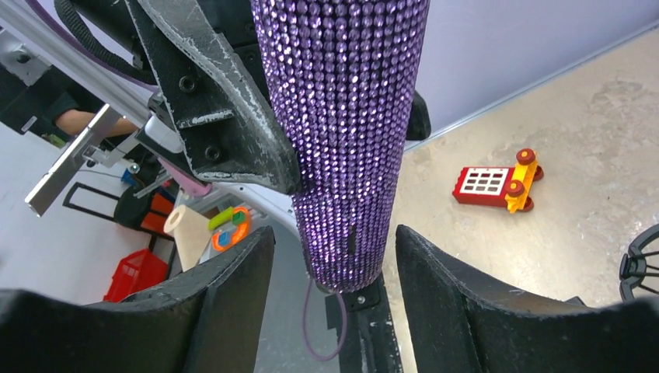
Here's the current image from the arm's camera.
how far r the fingers from the purple microphone at (339, 44)
[m] No need to be exact.
Answer: 0.10
